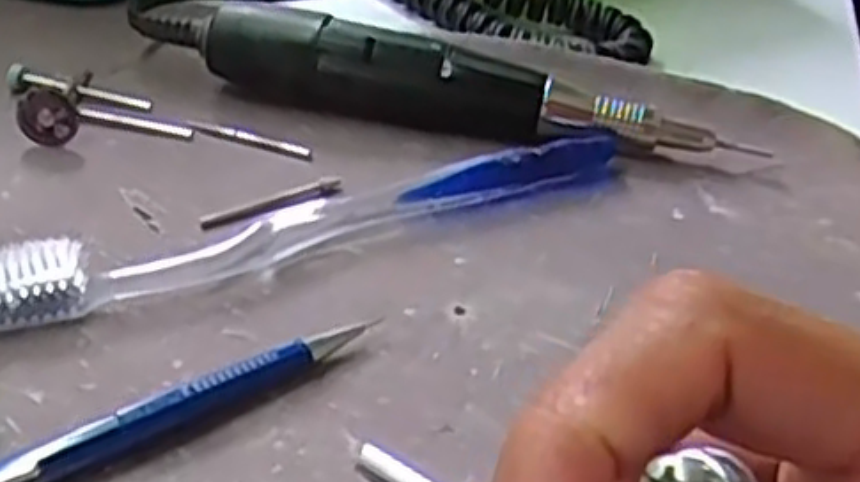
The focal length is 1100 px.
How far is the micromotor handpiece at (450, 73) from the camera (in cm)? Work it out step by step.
Opposite edges: (129, 21), (771, 153)
Physical span ≈ 20.1 cm
Span in the image = √((771 - 129)² + (153 - 21)²) = 655 px
Depth = focal length × physical span / span in the image = 1100 × 20.1 / 655 = 33.8 cm
